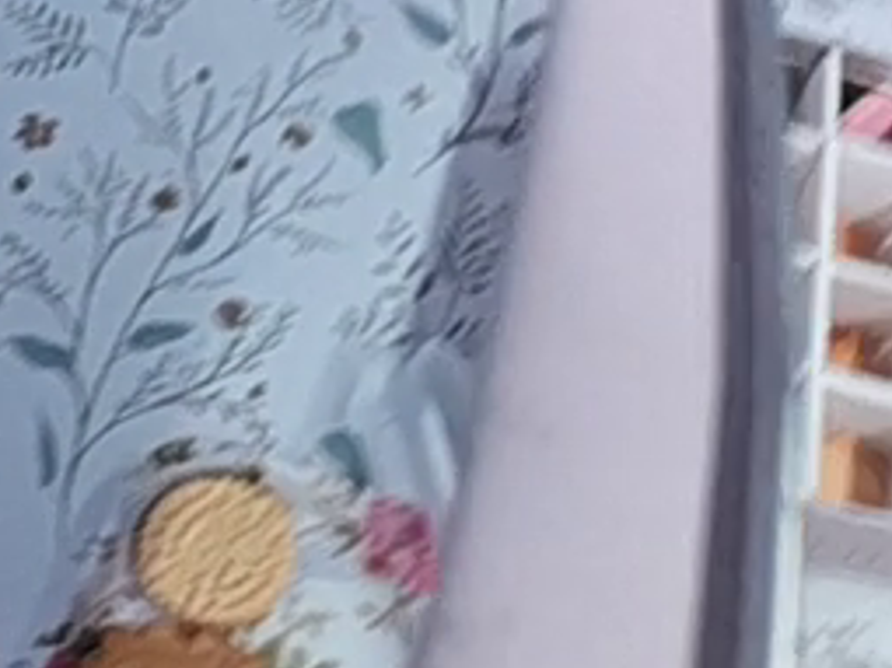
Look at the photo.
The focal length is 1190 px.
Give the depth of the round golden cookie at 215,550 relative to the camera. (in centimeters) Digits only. 35.4
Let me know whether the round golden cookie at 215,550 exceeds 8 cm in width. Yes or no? no
